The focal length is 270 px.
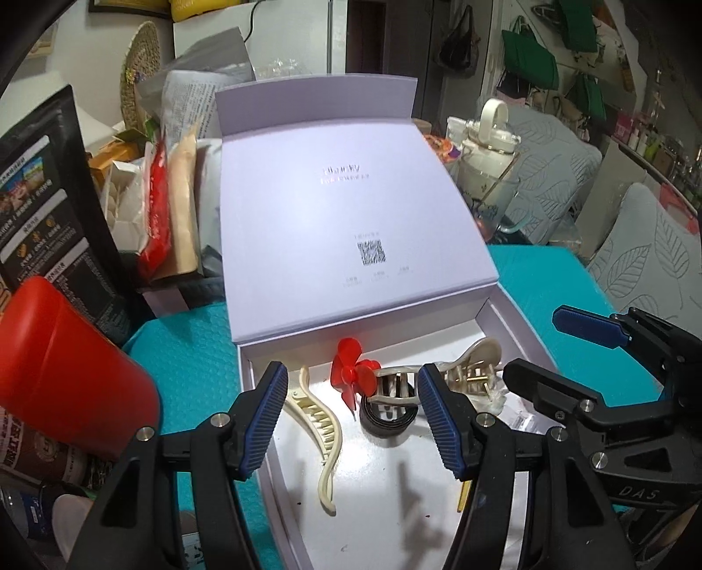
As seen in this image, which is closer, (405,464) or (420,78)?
(405,464)

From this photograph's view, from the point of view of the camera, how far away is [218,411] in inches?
7.38

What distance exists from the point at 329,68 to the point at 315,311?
795mm

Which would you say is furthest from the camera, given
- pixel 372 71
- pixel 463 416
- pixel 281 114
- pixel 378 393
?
pixel 372 71

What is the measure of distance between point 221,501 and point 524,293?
0.338 meters

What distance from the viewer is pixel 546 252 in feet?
1.052

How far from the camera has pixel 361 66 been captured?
2504 millimetres

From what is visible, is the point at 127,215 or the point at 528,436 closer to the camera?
the point at 528,436

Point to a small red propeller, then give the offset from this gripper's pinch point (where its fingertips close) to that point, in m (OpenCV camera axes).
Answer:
(351,372), offset (0.001, 0.019, 0.056)

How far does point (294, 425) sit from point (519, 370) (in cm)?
15.9

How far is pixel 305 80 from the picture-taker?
20.7cm

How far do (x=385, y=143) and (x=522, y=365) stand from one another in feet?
0.796

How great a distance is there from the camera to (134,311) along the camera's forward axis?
212mm

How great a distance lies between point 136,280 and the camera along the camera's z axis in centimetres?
20.4

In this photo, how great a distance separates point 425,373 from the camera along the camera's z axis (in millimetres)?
107

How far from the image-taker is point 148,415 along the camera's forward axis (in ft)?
0.523

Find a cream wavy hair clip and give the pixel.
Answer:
[322, 434]

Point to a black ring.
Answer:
(386, 425)

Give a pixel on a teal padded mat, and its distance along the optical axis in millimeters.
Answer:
[193, 363], 210 millimeters

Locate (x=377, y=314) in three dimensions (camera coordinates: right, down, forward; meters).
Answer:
(0.020, 0.012, 0.190)

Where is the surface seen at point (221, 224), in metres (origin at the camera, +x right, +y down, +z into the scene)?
(-0.102, -0.058, 0.192)
